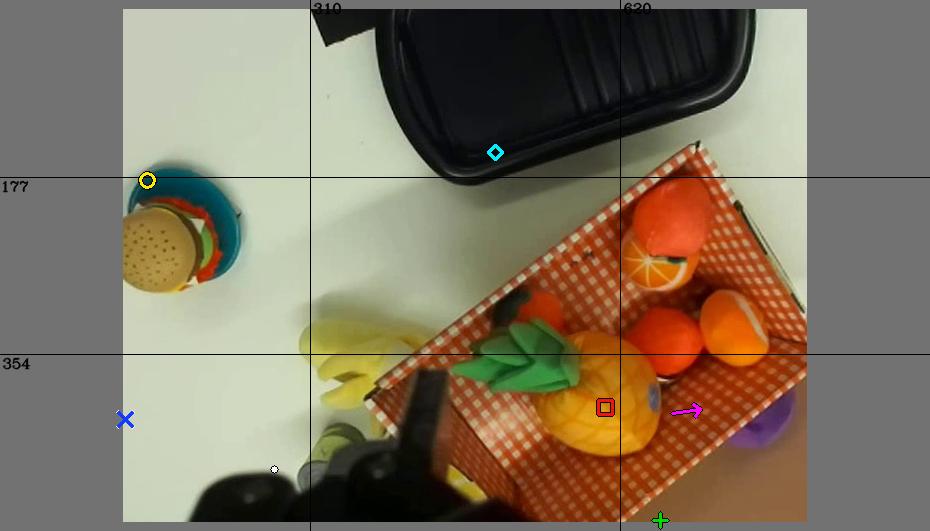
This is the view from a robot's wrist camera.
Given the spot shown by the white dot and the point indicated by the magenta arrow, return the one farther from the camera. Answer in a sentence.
My answer is the spot shown by the white dot.
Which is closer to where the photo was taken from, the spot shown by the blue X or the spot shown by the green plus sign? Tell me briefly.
The spot shown by the green plus sign.
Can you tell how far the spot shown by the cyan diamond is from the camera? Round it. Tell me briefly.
Close to 55 cm.
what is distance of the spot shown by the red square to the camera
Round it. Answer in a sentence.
I'd estimate 47 cm.
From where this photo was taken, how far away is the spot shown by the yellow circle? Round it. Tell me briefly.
Looks like 61 cm.
